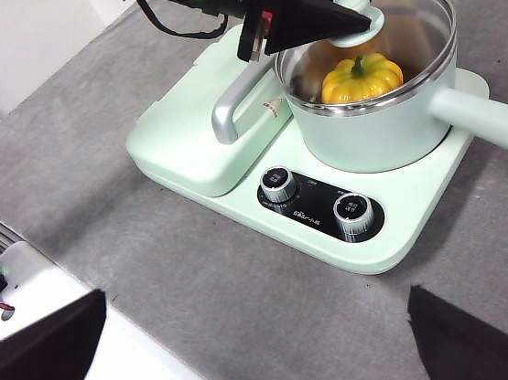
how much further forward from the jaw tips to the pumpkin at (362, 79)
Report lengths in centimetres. 31.3 cm
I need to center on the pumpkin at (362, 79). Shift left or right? right
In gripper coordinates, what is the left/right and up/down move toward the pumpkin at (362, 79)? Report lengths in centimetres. right 10.1 cm / up 3.9 cm
